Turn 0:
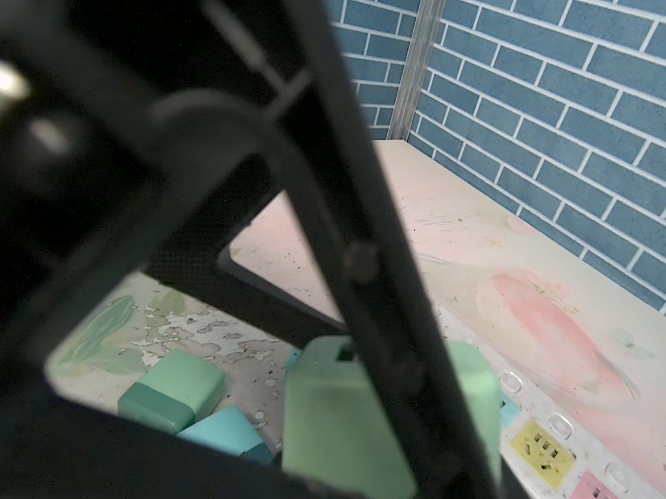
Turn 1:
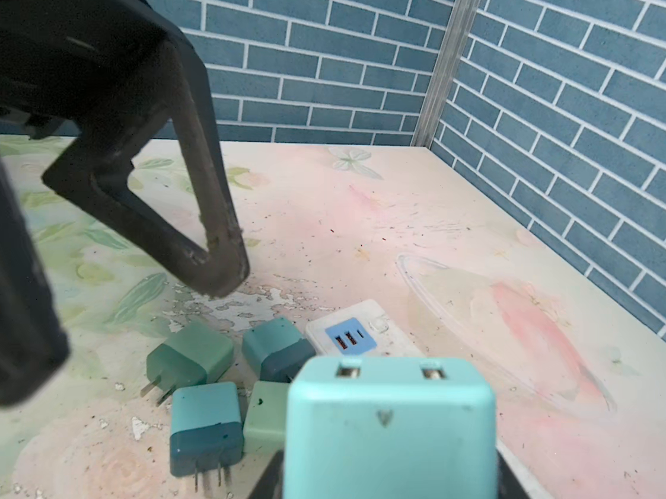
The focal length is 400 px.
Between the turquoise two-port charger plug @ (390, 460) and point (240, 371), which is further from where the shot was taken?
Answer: point (240, 371)
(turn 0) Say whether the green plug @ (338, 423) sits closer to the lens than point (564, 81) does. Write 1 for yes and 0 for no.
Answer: 1
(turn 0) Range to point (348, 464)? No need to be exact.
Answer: 7 centimetres
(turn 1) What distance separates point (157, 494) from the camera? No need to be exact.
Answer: 26 centimetres
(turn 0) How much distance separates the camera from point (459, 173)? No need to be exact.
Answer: 77 centimetres
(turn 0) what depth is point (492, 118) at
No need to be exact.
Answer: 68 centimetres
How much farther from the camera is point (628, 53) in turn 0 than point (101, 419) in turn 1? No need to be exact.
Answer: 20 centimetres
